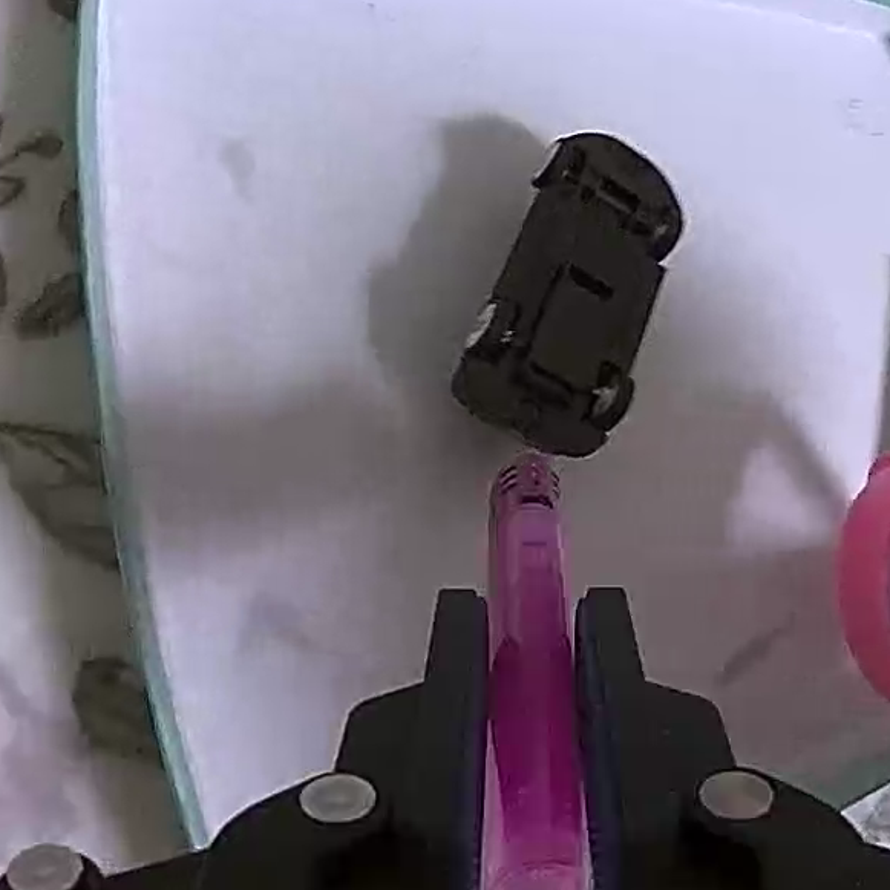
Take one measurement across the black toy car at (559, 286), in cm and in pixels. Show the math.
Actual size ≈ 3.4 cm
Endpoints: (504, 264), (648, 323)
Apparent size = sqrt((648 - 504)^2 + (323 - 264)^2) = 156 px
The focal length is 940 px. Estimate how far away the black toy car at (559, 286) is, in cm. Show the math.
Depth = focal length * actual size / apparent size = 940 * 3.4 / 156 = 20.5 cm
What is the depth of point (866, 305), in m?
0.273
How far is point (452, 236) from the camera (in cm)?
21.2
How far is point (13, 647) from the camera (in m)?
0.151
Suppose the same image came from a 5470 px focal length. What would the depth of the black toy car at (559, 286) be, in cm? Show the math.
Depth = focal length * actual size / apparent size = 5470 * 3.4 / 156 = 119.2 cm
